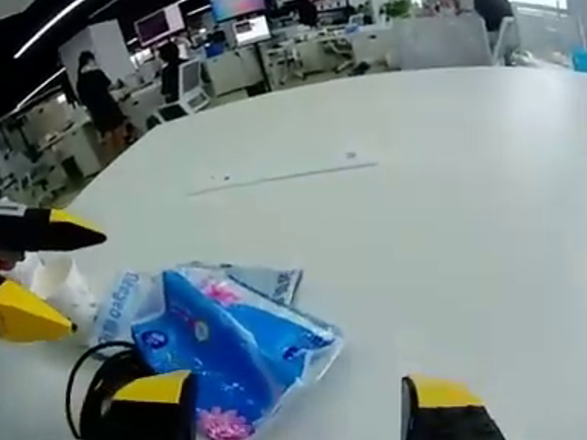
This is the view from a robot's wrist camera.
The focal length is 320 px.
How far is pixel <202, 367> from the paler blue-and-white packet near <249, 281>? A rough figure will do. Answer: Straight-line distance, pixel <202, 367> to the paler blue-and-white packet near <249, 281>: 10 cm.
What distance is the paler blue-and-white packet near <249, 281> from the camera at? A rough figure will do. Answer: The distance between the camera and the paler blue-and-white packet near <249, 281> comes out to 29 cm.
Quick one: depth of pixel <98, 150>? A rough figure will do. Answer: Pixel <98, 150> lies at roughly 359 cm from the camera.
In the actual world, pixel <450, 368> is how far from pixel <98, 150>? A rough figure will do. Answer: The real-world distance between pixel <450, 368> and pixel <98, 150> is approximately 443 cm.
